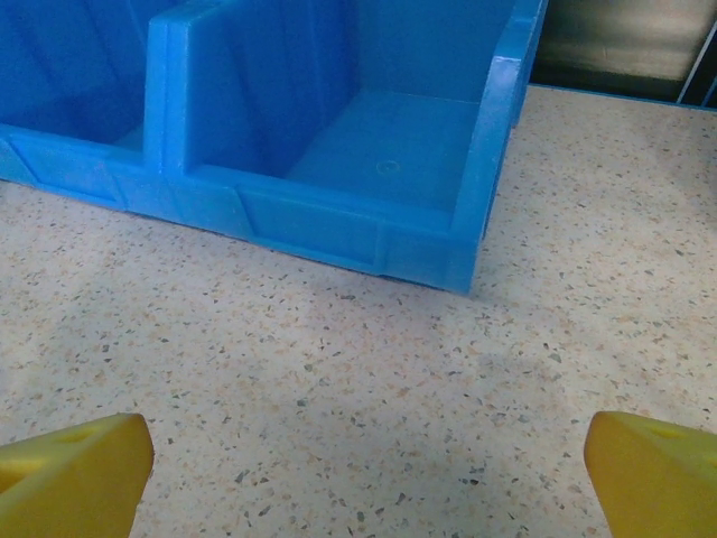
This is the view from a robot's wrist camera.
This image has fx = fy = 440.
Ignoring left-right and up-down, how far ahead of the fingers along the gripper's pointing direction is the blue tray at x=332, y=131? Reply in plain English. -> The approach-axis offset between the TCP and the blue tray at x=332, y=131 is 27.6 centimetres.
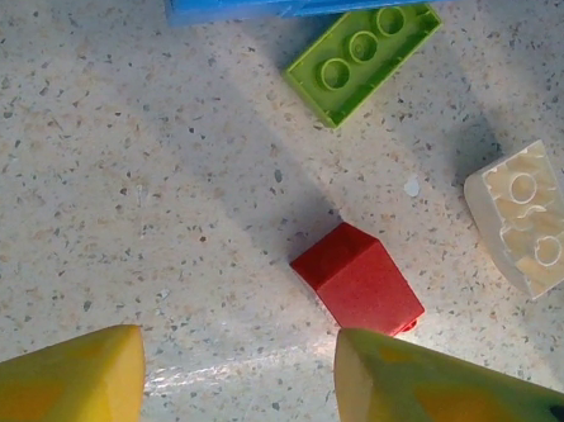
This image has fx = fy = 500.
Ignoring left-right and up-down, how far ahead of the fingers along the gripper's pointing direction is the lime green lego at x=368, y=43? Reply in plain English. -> The approach-axis offset between the TCP and the lime green lego at x=368, y=43 is 13.6 centimetres.
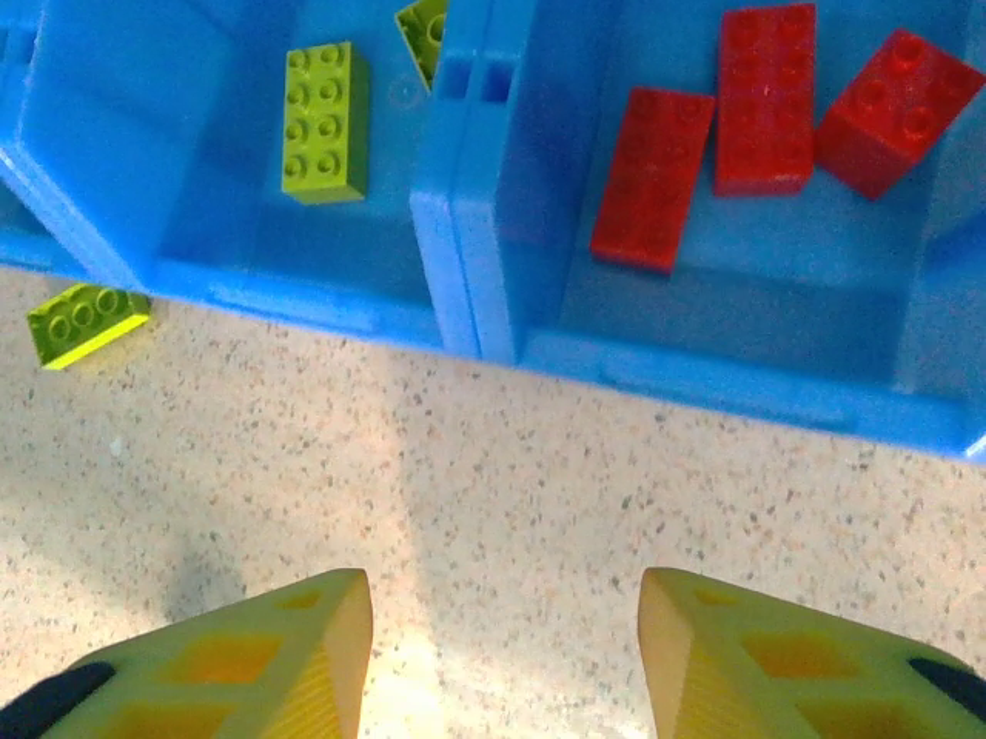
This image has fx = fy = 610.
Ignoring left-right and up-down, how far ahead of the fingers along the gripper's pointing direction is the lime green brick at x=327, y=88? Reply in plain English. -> The approach-axis offset between the TCP and the lime green brick at x=327, y=88 is 21.5 centimetres.
